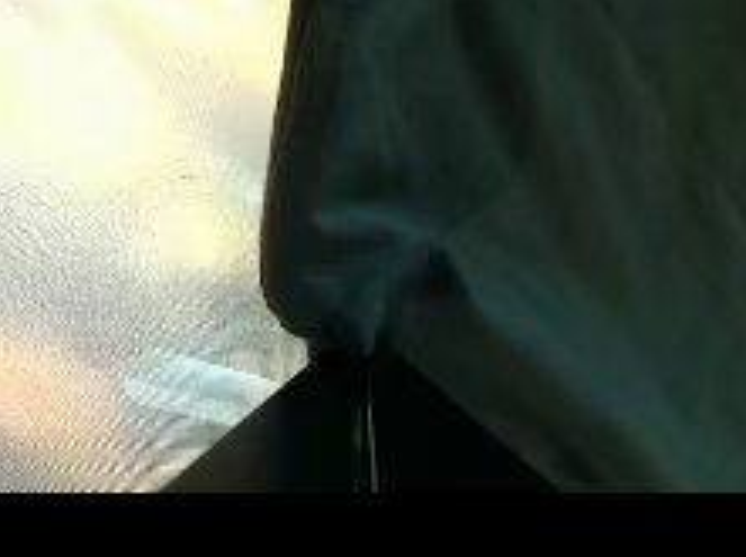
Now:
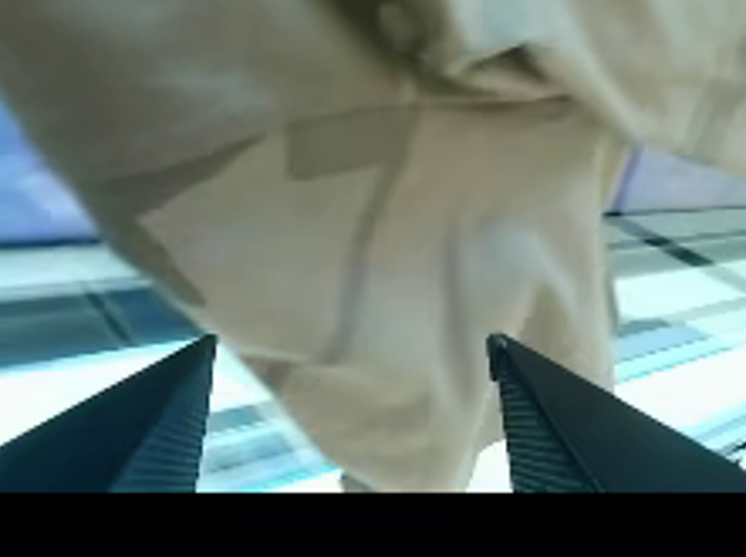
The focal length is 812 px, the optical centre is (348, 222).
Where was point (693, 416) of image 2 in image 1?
out of view
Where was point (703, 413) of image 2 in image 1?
out of view
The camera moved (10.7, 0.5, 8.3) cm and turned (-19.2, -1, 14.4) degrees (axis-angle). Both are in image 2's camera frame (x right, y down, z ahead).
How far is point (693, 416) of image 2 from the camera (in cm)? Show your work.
Match in image 1: out of view, so can't triangulate
Depth ~ 42.9 cm
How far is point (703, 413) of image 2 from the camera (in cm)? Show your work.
Match in image 1: out of view, so can't triangulate
Depth ~ 43.5 cm
